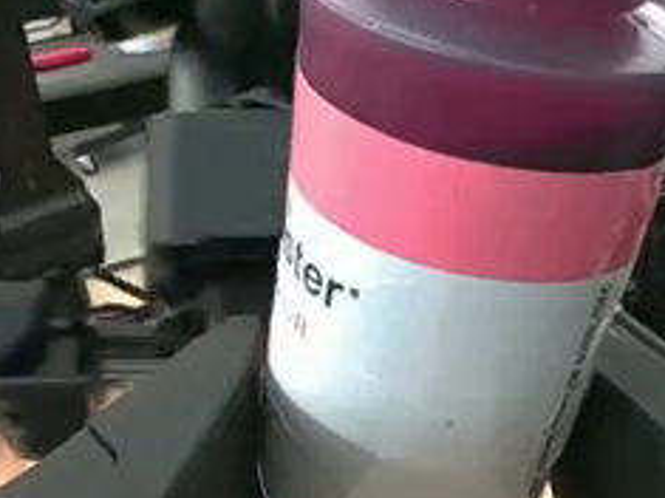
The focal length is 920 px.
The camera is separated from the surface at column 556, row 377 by 8 centimeters.
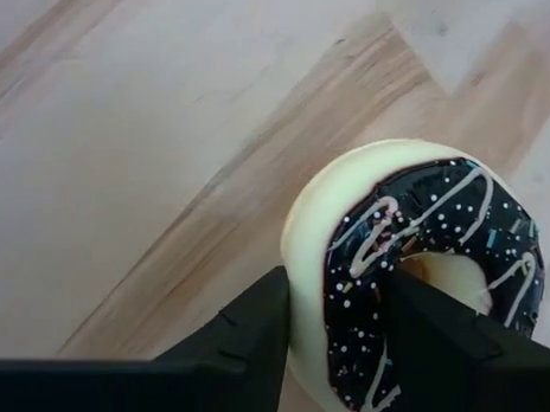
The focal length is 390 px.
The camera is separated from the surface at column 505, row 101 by 14 centimeters.
